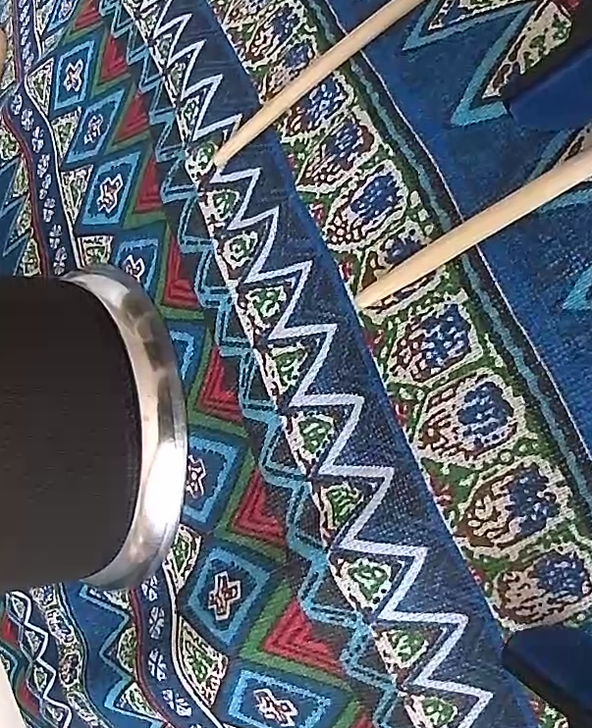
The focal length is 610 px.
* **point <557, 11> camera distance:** 10.6 cm
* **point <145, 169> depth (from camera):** 19.5 cm
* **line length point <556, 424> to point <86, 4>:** 27.4 cm
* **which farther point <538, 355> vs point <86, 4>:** point <86, 4>
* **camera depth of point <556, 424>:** 10.8 cm
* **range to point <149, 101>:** 19.8 cm
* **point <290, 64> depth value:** 15.4 cm
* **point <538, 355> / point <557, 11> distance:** 7.6 cm
